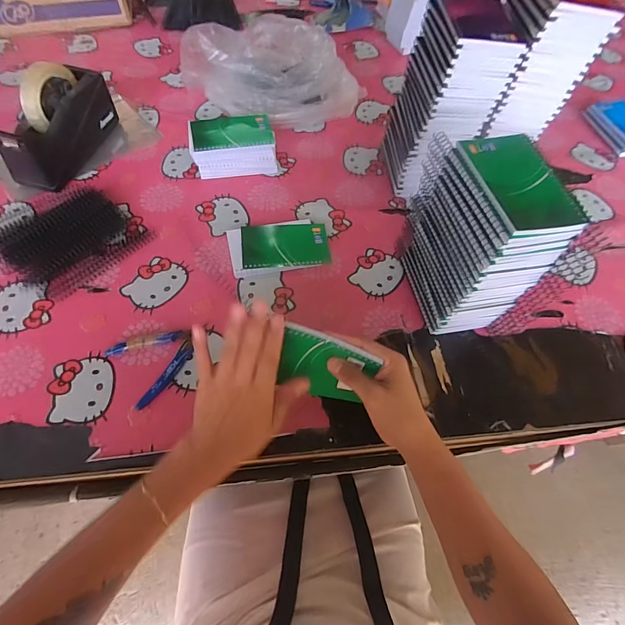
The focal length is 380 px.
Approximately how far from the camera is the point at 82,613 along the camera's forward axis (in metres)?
0.32

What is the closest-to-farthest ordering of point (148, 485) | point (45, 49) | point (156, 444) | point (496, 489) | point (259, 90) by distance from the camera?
1. point (148, 485)
2. point (156, 444)
3. point (259, 90)
4. point (45, 49)
5. point (496, 489)

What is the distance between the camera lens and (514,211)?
0.39 meters

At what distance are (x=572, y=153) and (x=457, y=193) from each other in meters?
0.54

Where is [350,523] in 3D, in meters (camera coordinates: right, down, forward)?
(0.054, 0.300, 0.566)

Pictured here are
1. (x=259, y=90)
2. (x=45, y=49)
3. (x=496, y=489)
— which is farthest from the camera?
(x=496, y=489)

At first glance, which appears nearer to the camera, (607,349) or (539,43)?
(539,43)

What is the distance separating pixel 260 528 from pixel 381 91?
86.1 centimetres

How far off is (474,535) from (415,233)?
35.2 cm

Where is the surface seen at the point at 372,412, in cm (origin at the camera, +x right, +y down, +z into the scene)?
(5.9, 9.7, 38.5)

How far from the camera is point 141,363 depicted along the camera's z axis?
47.0 centimetres

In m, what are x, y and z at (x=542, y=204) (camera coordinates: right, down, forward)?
(0.229, -0.110, 0.382)

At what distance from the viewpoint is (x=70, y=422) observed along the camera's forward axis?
0.43m

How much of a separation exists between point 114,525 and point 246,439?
0.14 m

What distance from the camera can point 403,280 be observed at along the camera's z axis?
566 millimetres

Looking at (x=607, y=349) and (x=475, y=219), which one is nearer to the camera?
(x=475, y=219)

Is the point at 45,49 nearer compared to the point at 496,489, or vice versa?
the point at 45,49

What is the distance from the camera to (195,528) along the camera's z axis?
1.834 feet

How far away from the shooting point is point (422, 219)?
495mm

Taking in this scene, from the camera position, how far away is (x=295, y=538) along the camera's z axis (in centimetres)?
53.4

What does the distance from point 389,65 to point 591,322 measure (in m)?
0.70

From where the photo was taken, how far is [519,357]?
0.52 meters

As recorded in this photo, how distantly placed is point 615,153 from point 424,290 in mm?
584
